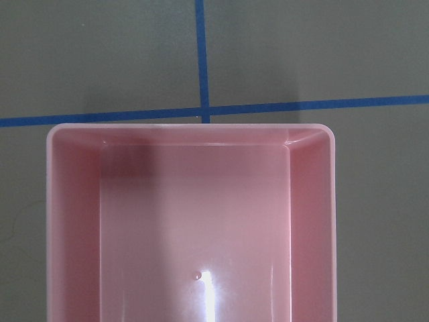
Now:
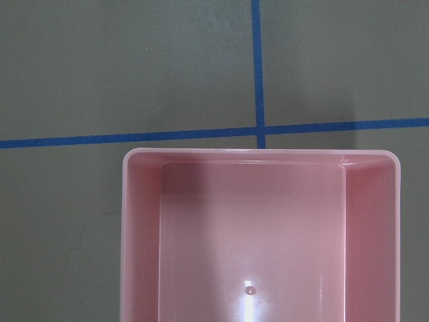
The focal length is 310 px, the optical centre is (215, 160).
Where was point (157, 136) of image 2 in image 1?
[95, 117]
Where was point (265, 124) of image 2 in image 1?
[210, 104]
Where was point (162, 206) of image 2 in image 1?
[102, 191]
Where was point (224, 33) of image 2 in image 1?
[166, 10]
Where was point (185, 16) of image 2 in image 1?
out of view
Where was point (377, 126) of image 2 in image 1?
[320, 106]
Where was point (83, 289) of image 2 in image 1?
[17, 283]
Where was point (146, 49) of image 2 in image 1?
[82, 25]
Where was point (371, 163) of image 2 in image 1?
[310, 140]
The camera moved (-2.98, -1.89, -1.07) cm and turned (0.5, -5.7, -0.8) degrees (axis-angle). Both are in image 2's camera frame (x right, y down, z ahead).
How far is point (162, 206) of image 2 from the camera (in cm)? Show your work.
Same point in image 1: (102, 191)
Lens distortion: small
Corrected for the turn = (102, 191) rotated by (-0.5, 5.7, 0.8) degrees = (135, 191)
Parallax in x = 135 - 162 = -27 px
Pixels from centre = 135 - 215 = -80 px
Depth = (focal length × move right - pixels from centre × move ahead) / parallax = (310 × (-2.98) - (-80) × (-1.07)) / (-27) = (-923.8 - 85.6) / (-27) = -1009.4 / (-27) = 37.4 cm
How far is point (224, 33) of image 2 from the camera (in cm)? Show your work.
Same point in image 1: (166, 10)
Lens distortion: small
Corrected for the turn = (166, 10) rotated by (-0.5, 5.7, 0.8) degrees = (199, 14)
Parallax in x = 199 - 224 = -25 px
Pixels from centre = 199 - 215 = -16 px
Depth = (focal length × move right - pixels from centre × move ahead) / parallax = (310 × (-2.98) - (-16) × (-1.07)) / (-25) = (-923.8 - 17.12) / (-25) = -940.92 / (-25) = 37.6 cm
